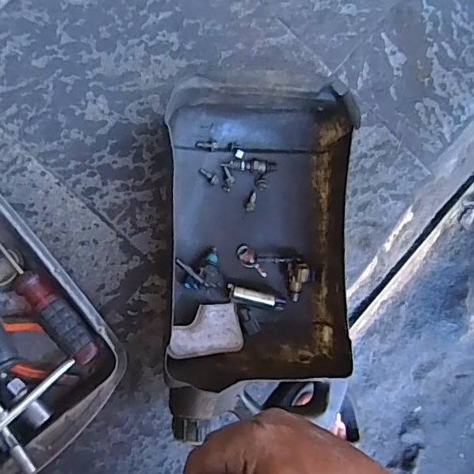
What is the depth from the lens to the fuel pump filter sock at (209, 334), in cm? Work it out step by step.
Edge pixels: (170, 337), (243, 337)
True size across the view ≈ 7.4 cm
Apparent size = 243 - 170 = 73 px
Focal length ≈ 460 px
Distance = focal length * true size / apparent size = 460 * 7.4 / 73 = 46.6 cm
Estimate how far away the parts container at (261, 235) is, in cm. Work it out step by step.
Edge pixels: (199, 75), (199, 444)
True size across the view ≈ 37.2 cm
Apparent size = 444 - 75 = 369 px
Distance = focal length * true size / apparent size = 460 * 37.2 / 369 = 46.4 cm
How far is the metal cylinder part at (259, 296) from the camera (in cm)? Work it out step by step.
Edge pixels: (227, 287), (285, 303)
True size across the view ≈ 6.5 cm
Apparent size = sqrt((285 - 227)^2 + (303 - 287)^2) = 60 px
Distance = focal length * true size / apparent size = 460 * 6.5 / 60 = 49.8 cm
